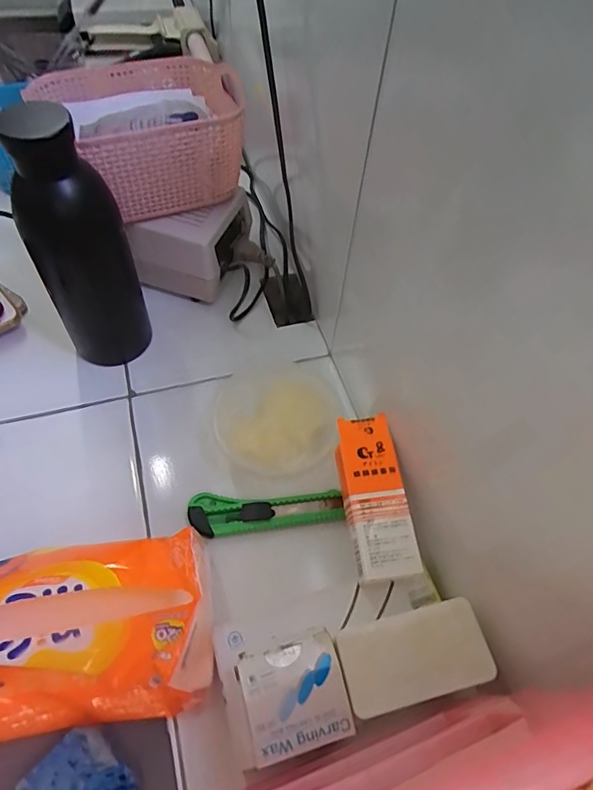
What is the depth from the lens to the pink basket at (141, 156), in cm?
43.1
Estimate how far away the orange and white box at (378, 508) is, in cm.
34.8
